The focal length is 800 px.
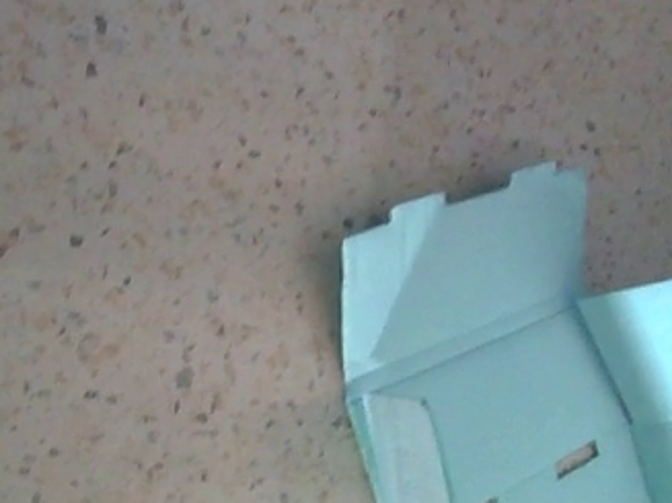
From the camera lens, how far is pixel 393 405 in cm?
19.6

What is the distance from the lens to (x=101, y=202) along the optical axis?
0.572ft

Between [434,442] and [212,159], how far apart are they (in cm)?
8.5

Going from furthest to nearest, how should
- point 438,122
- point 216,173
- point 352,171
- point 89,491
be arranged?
point 438,122 > point 352,171 > point 216,173 > point 89,491

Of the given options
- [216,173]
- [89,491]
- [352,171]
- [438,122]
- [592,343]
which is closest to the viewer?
[89,491]

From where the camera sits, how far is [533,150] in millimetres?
262

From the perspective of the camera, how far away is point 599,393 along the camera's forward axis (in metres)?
0.26

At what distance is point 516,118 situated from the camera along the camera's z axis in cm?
26.0

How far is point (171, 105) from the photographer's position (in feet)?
0.62

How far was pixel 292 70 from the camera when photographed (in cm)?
21.3

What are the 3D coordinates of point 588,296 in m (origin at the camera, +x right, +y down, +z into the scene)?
(0.078, 0.014, 0.262)

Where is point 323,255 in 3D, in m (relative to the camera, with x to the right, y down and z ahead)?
(-0.004, 0.001, 0.207)

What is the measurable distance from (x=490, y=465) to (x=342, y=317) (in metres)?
0.06

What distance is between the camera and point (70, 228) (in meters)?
0.17

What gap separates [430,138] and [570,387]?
0.283 feet

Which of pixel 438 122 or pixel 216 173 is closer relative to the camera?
pixel 216 173

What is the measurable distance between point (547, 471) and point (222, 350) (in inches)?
4.33

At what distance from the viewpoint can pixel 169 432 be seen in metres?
0.17

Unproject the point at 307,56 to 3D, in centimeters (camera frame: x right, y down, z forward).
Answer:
(-0.8, -5.2, 21.7)

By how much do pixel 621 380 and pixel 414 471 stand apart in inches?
3.79

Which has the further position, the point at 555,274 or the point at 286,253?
the point at 555,274

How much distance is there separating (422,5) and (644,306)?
0.11 m

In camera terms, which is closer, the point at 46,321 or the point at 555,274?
the point at 46,321
